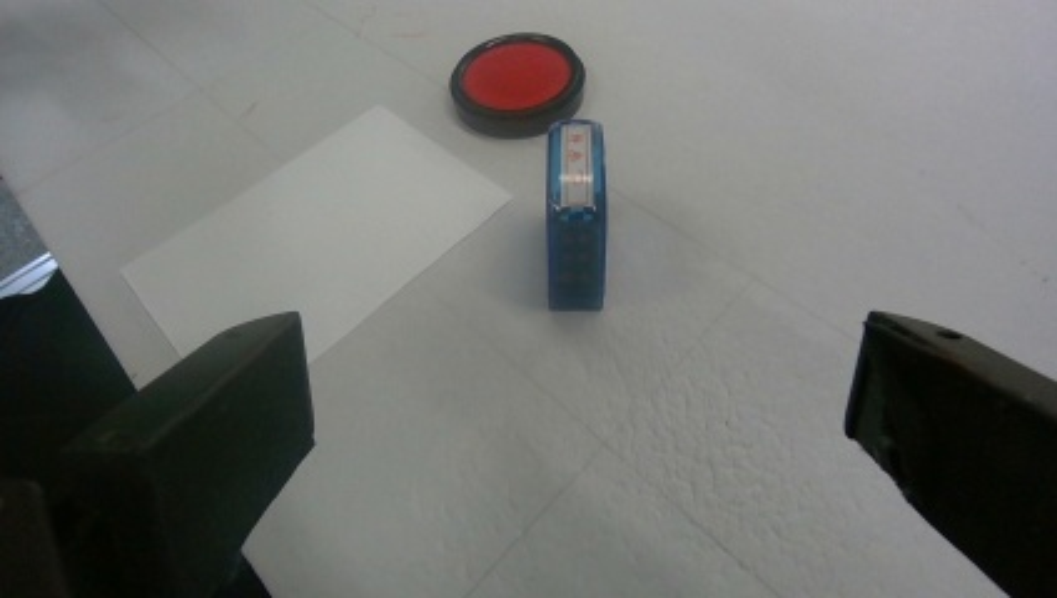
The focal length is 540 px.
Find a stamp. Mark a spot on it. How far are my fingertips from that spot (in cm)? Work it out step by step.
Where the fingertips would meet: at (570, 329), depth ≈ 11.2 cm
Stamp: at (574, 218), depth ≈ 17.1 cm
Forward = object depth - fingertip depth = 17.1 - 11.2 = 5.9 cm
Right of the fingertips ≈ 0.6 cm
Down from the fingertips ≈ -3.2 cm
Total distance = √(forward² + right² + down²) = √(5.9² + 0.6² + (-3.2)²) = 6.7 cm
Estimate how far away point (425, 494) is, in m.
0.183
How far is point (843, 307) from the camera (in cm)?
20.7
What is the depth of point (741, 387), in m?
0.194
